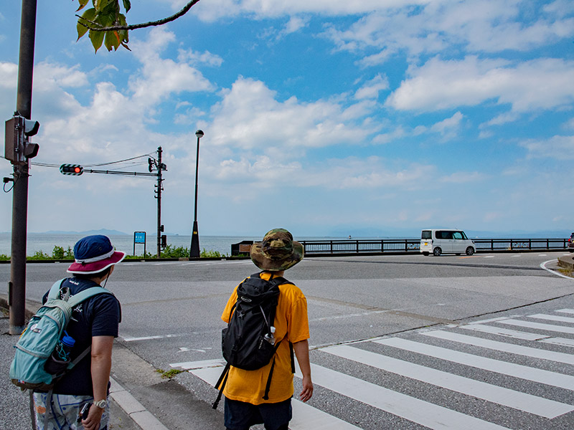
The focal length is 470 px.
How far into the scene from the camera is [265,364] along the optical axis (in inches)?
105

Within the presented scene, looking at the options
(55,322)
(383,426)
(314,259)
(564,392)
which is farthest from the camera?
(314,259)

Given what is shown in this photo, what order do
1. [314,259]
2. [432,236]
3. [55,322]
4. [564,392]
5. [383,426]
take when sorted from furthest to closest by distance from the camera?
[432,236], [314,259], [564,392], [383,426], [55,322]

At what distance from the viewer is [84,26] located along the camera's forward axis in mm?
1937

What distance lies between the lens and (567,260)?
20062 mm

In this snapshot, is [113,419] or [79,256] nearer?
[79,256]

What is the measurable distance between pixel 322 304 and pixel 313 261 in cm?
1386

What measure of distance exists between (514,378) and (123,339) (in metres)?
5.35

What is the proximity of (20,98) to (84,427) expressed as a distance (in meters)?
6.44

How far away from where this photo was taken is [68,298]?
99.3 inches

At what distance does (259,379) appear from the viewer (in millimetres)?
2703

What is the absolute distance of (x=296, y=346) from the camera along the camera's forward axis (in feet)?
9.05

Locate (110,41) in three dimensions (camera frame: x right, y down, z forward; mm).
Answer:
(-782, -772, 2070)

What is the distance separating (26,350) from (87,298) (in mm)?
378

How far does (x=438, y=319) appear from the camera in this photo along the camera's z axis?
8828 millimetres

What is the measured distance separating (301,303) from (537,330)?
6810 millimetres

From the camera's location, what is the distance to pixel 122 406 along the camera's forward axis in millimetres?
4289

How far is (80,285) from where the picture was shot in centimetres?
260

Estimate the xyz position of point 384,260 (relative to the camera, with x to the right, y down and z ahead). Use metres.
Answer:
(5.38, 2.52, 25.83)

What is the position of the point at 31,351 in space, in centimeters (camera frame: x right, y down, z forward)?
(-131, 70, 239)

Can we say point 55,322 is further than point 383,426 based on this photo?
No

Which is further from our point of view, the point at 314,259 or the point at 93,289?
the point at 314,259

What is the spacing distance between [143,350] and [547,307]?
8494 millimetres
